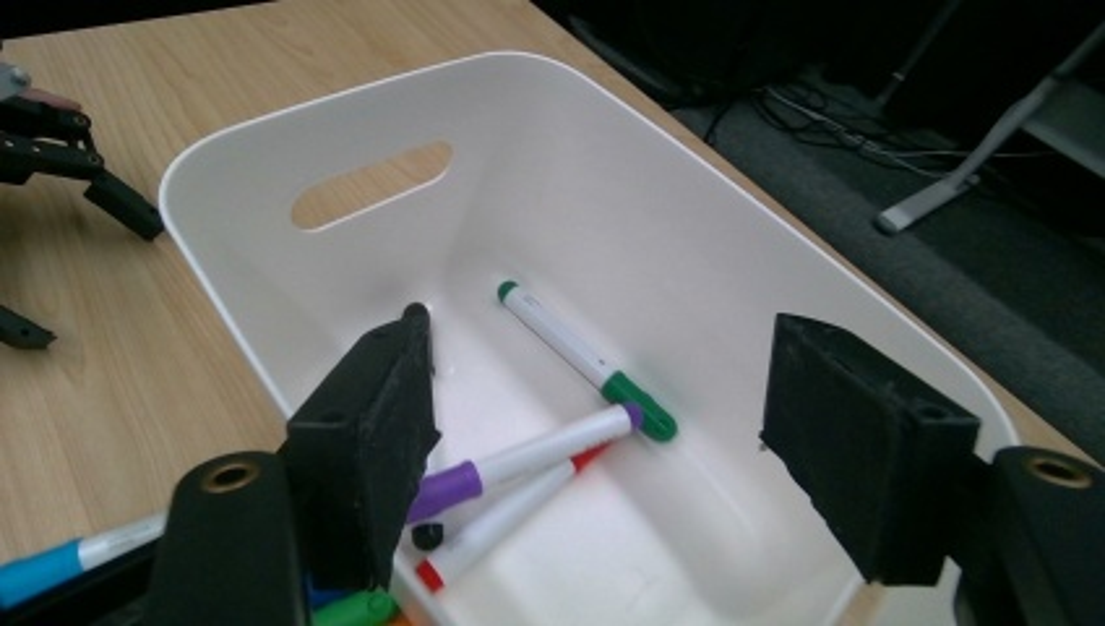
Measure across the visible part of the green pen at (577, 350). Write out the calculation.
Actual size ≈ 13.4 cm
Edges: (503, 283), (672, 438)
Size in pixels = sqrt((672 - 503)^2 + (438 - 283)^2) = 229 px
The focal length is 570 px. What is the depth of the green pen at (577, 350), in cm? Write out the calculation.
Depth = focal length * actual size / size in pixels = 570 * 13.4 / 229 = 33.4 cm
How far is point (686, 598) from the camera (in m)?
0.271
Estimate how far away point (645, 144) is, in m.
0.250
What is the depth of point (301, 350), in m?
0.286
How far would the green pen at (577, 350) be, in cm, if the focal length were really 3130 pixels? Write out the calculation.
Depth = focal length * actual size / size in pixels = 3130 * 13.4 / 229 = 183.2 cm
